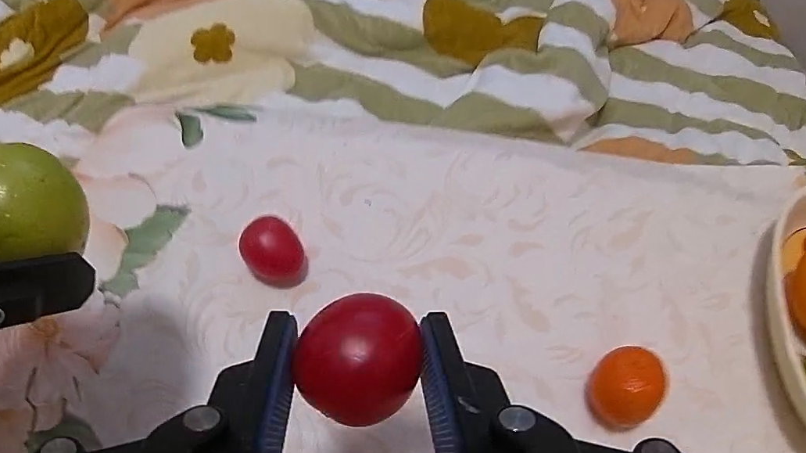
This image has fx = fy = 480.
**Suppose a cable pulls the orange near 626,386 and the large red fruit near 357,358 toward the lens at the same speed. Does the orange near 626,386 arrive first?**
no

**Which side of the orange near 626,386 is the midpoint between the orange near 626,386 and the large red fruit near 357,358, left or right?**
left

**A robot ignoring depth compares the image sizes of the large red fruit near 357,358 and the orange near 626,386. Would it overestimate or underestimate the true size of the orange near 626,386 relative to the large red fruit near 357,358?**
underestimate

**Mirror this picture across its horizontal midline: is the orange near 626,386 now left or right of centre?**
right

